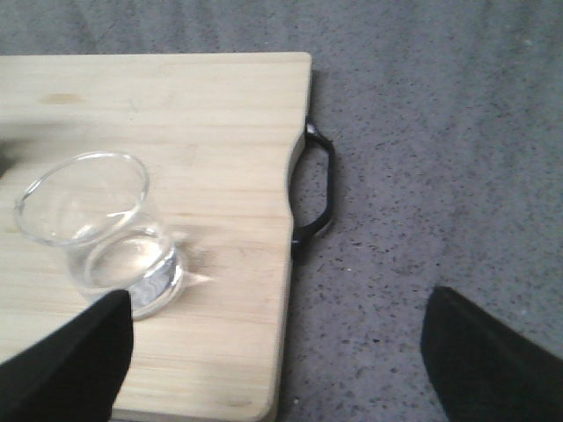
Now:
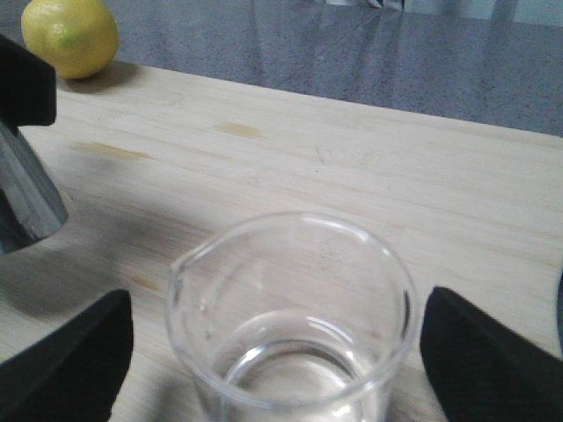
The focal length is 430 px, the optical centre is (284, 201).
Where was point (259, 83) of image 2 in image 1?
[74, 48]
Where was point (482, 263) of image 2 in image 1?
[246, 154]
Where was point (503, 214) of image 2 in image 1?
[261, 119]
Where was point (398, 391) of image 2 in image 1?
[194, 240]
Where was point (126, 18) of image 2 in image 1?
out of view
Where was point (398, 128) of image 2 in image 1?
[192, 69]
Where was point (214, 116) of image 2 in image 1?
[36, 91]
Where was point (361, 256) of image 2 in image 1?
[169, 171]
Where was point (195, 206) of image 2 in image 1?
[38, 169]
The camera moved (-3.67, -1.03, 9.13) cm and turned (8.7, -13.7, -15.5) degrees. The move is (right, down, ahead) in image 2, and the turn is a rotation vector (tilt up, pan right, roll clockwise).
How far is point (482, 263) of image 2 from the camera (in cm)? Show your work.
Match in image 1: (246, 154)
Lens distortion: small
Without the rotation = (246, 154) rotated by (-8.7, 13.7, 15.5) degrees = (353, 224)
Shift in x = 353 - 482 = -129 px
Pixels from centre = 353 - 284 = 69 px
Depth = (focal length × move right - pixels from centre × move ahead) / shift = (430 × (-3.67) - 69 × 9.13) / (-129) = (-1578.1 - 629.97) / (-129) = -2208.07 / (-129) = 17.1 cm
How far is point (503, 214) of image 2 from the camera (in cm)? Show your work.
Match in image 1: (261, 119)
Lens distortion: small
Without the rotation = (261, 119) rotated by (-8.7, 13.7, 15.5) degrees = (377, 195)
Shift in x = 377 - 503 = -126 px
Pixels from centre = 377 - 284 = 93 px
Depth = (focal length × move right - pixels from centre × move ahead) / shift = (430 × (-3.67) - 93 × 9.13) / (-126) = (-1578.1 - 849.09) / (-126) = -2427.19 / (-126) = 19.3 cm
